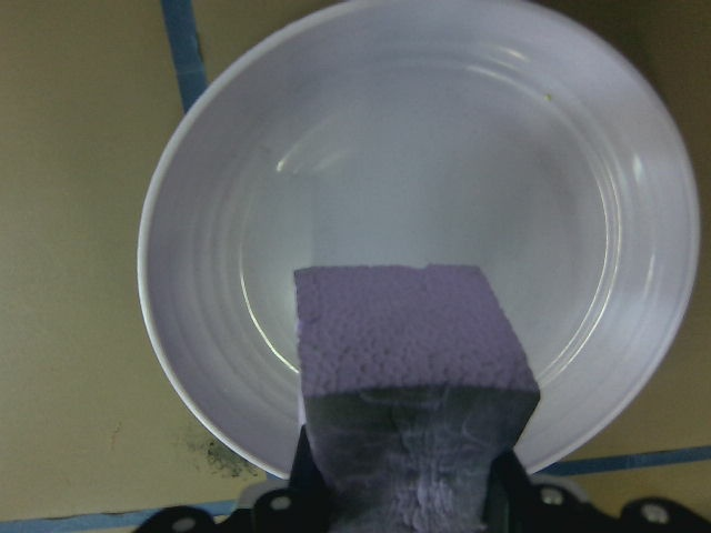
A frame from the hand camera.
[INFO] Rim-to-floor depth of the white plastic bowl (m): 0.023 meters
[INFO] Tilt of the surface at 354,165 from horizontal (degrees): 2°
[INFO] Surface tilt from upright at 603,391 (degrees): 37°
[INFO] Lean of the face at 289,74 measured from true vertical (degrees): 43°
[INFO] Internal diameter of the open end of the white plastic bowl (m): 0.188 meters
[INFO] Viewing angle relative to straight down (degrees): 24°
